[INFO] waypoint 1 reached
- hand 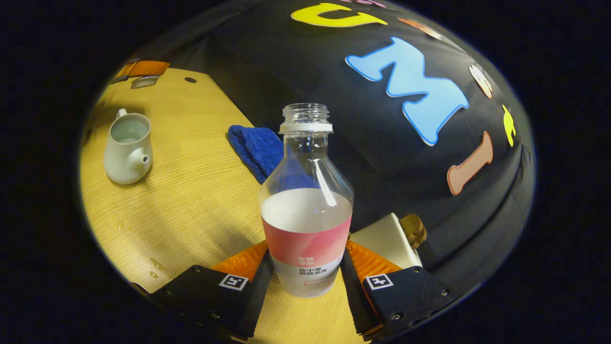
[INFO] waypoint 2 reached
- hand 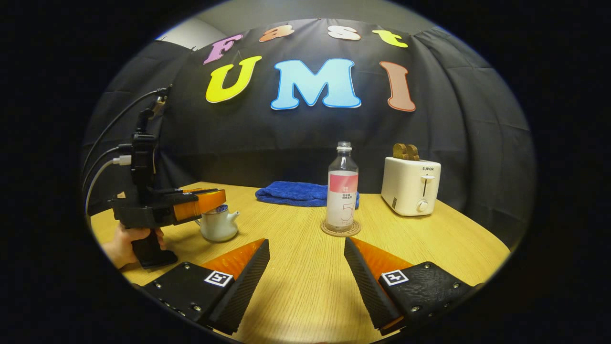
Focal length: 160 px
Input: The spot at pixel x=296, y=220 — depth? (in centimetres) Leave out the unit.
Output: 35.7
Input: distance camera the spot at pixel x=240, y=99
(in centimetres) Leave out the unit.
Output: 54.7
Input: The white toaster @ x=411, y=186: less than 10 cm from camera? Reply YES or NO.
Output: NO.
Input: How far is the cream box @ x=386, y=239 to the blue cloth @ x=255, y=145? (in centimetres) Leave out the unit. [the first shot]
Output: 36.6
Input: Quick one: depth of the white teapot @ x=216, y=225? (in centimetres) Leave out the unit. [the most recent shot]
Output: 22.6
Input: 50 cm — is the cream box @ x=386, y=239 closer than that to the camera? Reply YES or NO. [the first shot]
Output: YES.
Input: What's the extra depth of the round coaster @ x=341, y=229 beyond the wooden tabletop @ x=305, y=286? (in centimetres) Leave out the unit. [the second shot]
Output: 14.1
